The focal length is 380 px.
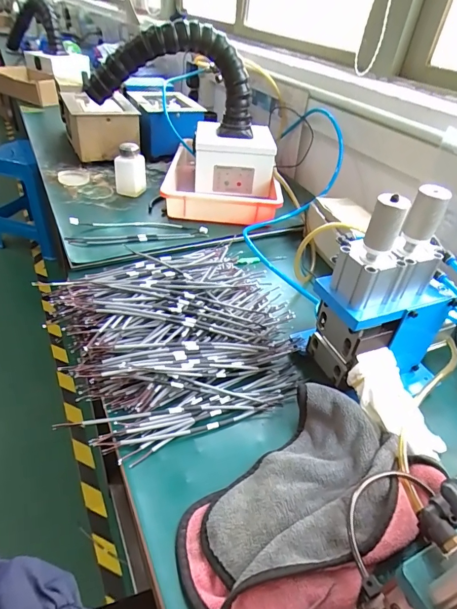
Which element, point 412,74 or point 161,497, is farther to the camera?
point 412,74

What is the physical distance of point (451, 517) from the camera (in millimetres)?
221

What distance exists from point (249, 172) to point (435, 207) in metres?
0.522

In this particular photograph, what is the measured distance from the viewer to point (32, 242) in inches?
76.33

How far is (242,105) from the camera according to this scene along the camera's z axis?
822 mm

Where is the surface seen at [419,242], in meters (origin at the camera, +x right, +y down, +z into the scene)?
(0.209, -0.068, 0.420)

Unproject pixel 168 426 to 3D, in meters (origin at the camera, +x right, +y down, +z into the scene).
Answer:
(-0.068, 0.139, 0.435)

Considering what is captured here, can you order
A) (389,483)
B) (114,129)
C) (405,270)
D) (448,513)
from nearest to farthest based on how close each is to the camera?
(448,513)
(389,483)
(405,270)
(114,129)

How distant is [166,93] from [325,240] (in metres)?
0.684

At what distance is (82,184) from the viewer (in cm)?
87.7

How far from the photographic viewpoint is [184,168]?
1027mm

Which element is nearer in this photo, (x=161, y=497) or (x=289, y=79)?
(x=161, y=497)

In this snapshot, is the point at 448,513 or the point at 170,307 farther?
the point at 170,307

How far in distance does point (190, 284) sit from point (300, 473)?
27.3 cm

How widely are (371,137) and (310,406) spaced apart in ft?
2.305

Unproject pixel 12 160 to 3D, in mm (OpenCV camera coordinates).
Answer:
(-965, -643, 1713)

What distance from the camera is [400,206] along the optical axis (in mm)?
362

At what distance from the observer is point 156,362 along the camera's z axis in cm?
45.8

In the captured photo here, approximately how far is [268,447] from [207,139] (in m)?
0.665

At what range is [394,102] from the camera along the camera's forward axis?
0.740 meters

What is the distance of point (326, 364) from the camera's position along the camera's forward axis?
497mm

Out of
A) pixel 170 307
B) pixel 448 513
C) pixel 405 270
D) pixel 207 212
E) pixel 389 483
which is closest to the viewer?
pixel 448 513

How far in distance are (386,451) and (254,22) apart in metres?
1.456
